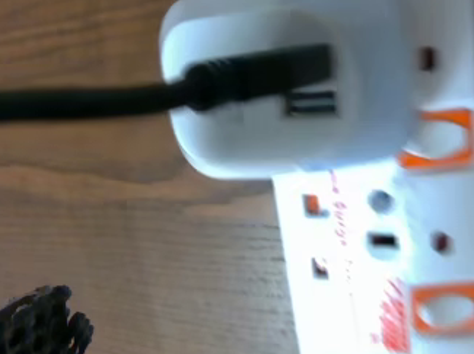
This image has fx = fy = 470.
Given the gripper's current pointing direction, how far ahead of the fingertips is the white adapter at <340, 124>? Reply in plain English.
In the pointing direction, the distance still to close between the jaws and the white adapter at <340, 124> is 2.8 cm.
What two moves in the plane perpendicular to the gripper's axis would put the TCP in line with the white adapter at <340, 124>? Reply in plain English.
To center the white adapter at <340, 124> on the tool axis, the gripper moves 1.2 cm to the right and 2.9 cm up.
